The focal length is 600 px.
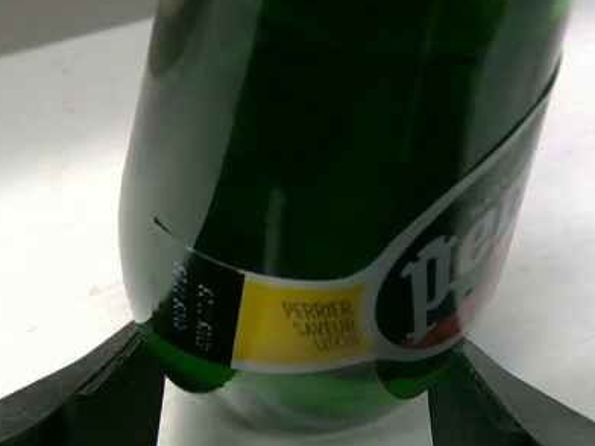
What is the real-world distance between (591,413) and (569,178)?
3.17 inches

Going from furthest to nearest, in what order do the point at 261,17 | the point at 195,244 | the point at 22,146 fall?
1. the point at 22,146
2. the point at 195,244
3. the point at 261,17

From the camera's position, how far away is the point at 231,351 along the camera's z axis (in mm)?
104

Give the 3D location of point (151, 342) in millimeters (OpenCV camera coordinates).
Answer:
(-29, 24, 118)

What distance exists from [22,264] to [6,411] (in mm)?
103

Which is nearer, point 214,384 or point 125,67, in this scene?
point 214,384

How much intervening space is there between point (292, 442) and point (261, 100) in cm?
11.6

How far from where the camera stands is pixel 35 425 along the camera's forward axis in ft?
0.267

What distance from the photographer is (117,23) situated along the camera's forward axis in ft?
0.710

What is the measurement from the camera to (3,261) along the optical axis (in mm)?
182

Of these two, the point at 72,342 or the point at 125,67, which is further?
the point at 125,67

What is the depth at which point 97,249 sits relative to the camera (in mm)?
185

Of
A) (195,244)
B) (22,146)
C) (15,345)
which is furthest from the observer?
(22,146)

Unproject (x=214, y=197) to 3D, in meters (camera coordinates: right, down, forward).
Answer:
(-0.012, -0.004, 0.091)

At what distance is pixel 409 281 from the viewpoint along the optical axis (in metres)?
0.095

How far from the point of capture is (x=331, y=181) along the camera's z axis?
0.084 m

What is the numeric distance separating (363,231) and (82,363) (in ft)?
0.200

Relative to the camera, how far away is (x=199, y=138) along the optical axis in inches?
3.48

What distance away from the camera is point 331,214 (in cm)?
8.7

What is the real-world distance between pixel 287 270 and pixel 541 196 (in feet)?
0.459

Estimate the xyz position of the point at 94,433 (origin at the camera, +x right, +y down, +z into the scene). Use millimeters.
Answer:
(-33, 34, 95)

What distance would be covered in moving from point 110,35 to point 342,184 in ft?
0.525
